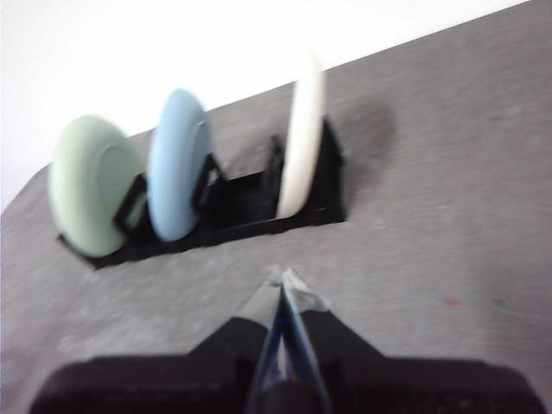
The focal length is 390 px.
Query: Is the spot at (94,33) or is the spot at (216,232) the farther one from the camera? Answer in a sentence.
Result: Looking at the spot at (94,33) and the spot at (216,232), the one further back is the spot at (94,33).
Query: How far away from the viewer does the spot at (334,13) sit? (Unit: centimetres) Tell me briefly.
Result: The spot at (334,13) sits 67.5cm from the camera.
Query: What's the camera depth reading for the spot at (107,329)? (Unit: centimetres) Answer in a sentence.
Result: In this image, the depth of the spot at (107,329) is roughly 49.4cm.
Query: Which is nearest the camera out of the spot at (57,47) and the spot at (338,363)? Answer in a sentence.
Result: Of the spot at (57,47) and the spot at (338,363), nearest the camera position is the spot at (338,363).
